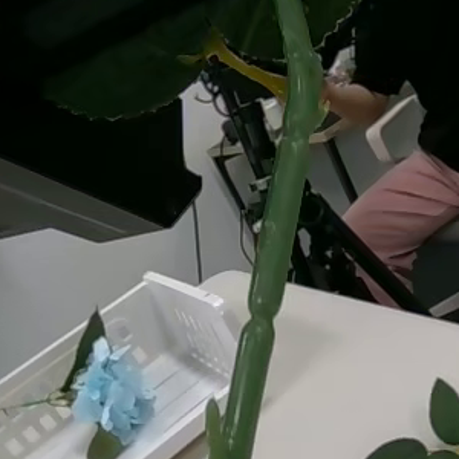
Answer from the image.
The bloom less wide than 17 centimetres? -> Yes
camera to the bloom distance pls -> 71.7 centimetres
